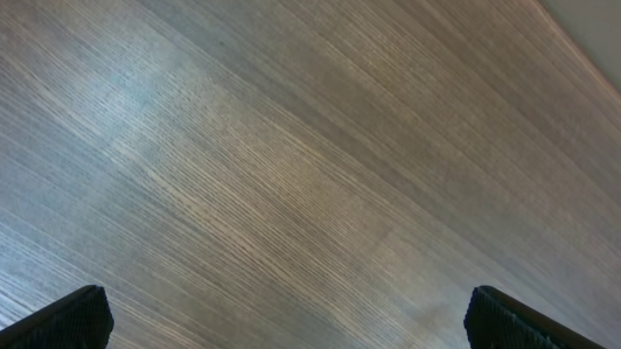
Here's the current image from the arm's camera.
Relative to the camera, the spot at column 255, row 30 sits at a depth of 31.5 centimeters.
From the lens, the spot at column 335, row 93 is about 33.6 centimeters away.
Measured from the camera, the spot at column 174, row 309 is 29.9 centimeters away.
